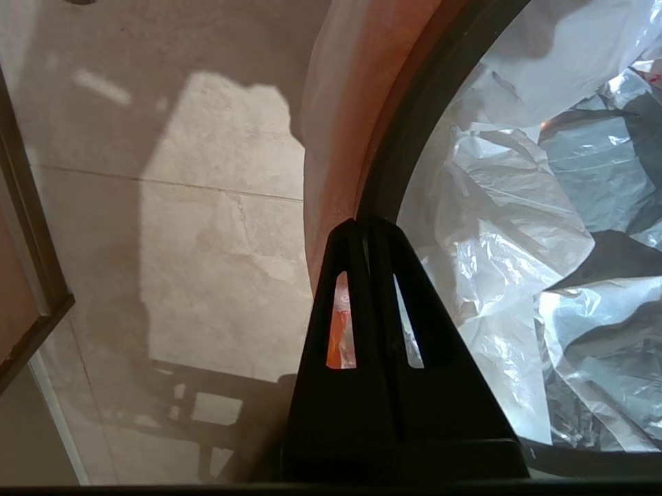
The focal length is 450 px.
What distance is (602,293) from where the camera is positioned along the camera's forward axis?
9.39 inches

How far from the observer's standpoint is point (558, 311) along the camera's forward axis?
0.782 feet

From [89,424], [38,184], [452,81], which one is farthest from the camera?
[89,424]

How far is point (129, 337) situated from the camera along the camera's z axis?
0.577 meters

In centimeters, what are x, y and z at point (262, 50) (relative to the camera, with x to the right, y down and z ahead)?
(-5.9, -16.7, 37.7)

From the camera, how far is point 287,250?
48.7 cm

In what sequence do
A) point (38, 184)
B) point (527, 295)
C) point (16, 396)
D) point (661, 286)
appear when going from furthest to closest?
point (16, 396) → point (38, 184) → point (661, 286) → point (527, 295)

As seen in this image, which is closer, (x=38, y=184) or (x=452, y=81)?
(x=452, y=81)

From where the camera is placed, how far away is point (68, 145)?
0.435m

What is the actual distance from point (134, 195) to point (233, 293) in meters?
0.153

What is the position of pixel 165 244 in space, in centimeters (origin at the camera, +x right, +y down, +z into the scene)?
(-18.5, -0.4, 49.3)

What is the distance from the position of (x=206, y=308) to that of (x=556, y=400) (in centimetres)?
41.5

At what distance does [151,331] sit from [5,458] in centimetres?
26.4

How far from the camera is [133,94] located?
404mm

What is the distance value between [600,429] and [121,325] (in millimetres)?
532

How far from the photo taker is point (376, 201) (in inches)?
4.93

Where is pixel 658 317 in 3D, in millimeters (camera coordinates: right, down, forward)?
(174, 37, 239)

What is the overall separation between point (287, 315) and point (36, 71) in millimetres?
352

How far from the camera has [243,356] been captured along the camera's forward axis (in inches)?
23.01

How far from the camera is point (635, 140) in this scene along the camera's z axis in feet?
0.901

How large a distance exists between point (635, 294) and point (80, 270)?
0.536 meters

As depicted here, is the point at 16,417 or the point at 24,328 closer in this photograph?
the point at 24,328

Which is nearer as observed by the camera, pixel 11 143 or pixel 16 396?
pixel 11 143
